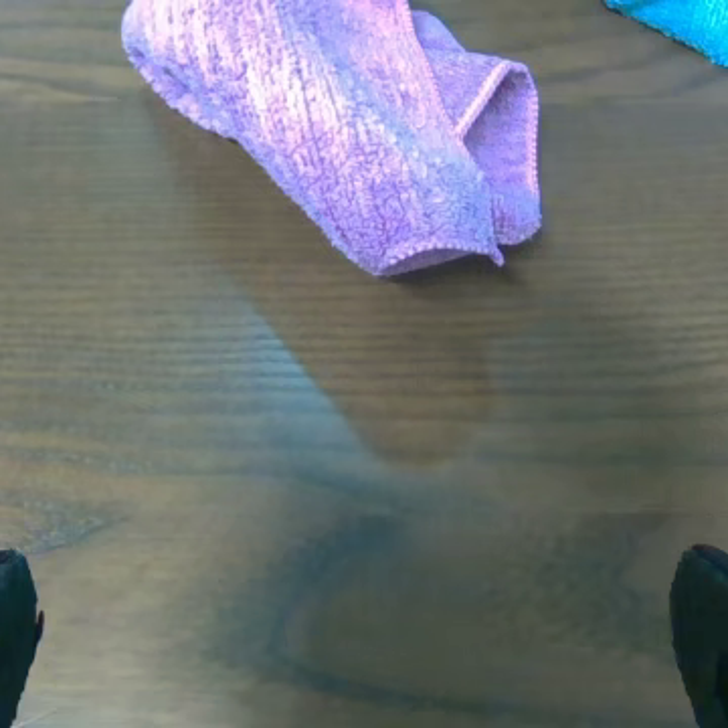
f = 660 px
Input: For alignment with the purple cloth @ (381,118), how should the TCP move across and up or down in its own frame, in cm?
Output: Shift 1.1 centimeters to the right and 5.6 centimeters up.
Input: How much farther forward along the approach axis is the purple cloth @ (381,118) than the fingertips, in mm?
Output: I'd say 132 millimeters.
